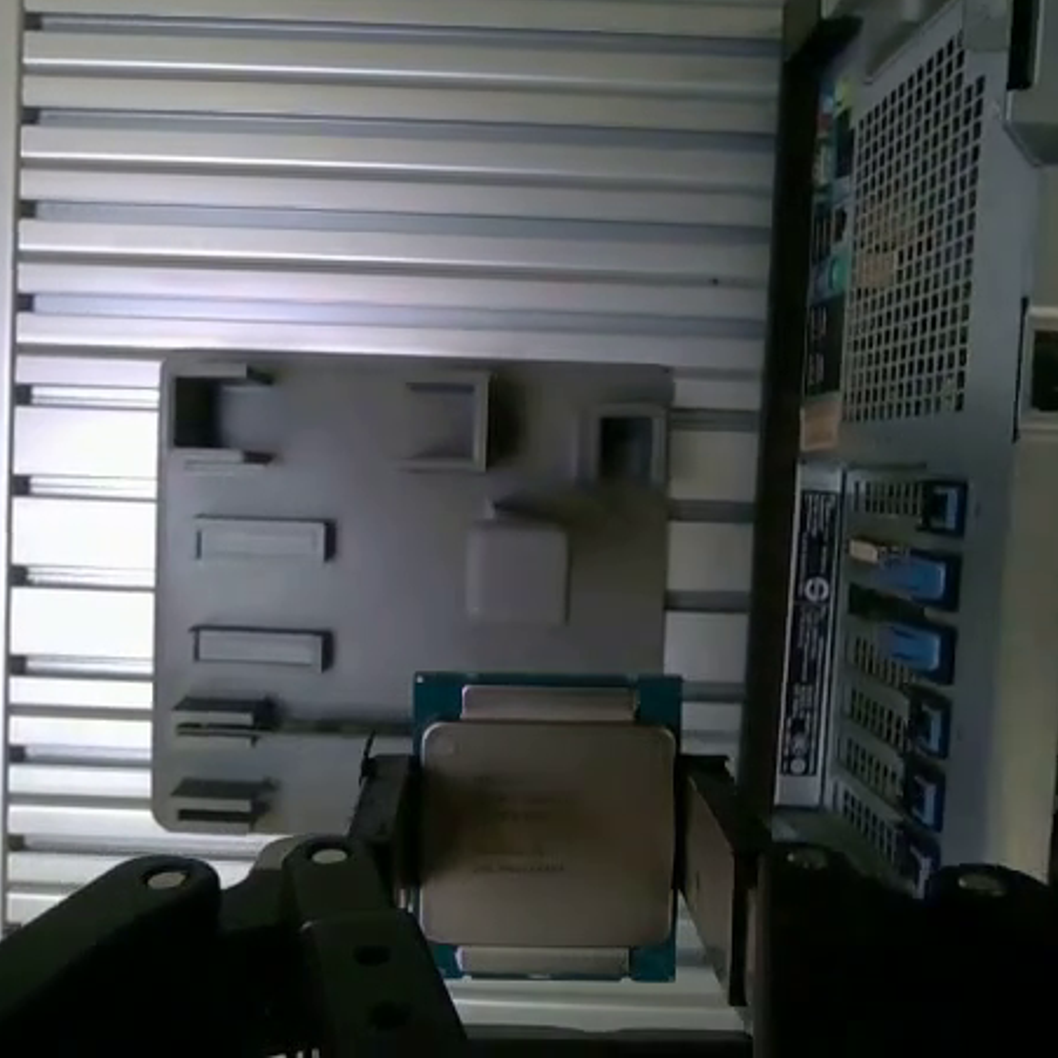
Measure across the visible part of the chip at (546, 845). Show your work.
Real size ≈ 3.8 cm
Endpoints: (545, 947), (549, 722)
Apparent size = √((549 - 545)² + (947 - 722)²) = 225 px
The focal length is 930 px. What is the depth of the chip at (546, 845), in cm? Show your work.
Depth = focal length × real size / apparent size = 930 × 3.8 / 225 = 15.7 cm
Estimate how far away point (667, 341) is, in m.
0.397
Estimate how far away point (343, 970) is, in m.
0.087
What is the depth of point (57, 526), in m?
0.403
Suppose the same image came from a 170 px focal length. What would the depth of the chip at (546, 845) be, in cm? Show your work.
Depth = focal length × real size / apparent size = 170 × 3.8 / 225 = 2.9 cm
